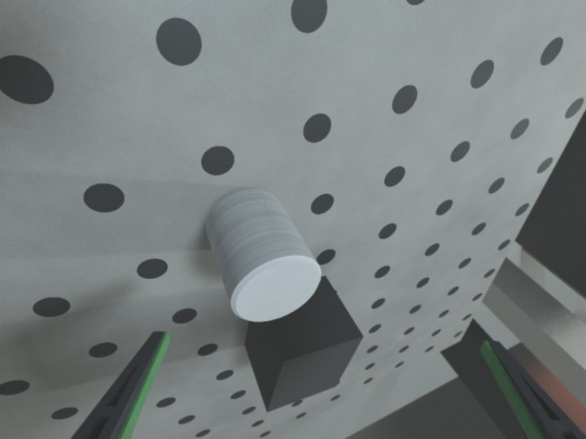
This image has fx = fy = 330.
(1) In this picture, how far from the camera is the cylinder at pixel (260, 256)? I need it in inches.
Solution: about 4.6 inches
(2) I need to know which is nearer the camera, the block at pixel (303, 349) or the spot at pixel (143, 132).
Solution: the spot at pixel (143, 132)
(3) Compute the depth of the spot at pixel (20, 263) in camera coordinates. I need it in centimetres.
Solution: about 12.6 centimetres
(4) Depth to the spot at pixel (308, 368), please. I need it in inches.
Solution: about 7.1 inches
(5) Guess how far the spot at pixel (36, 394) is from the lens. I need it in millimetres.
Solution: about 176 millimetres
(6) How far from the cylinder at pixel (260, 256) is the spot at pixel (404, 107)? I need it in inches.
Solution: about 3.8 inches
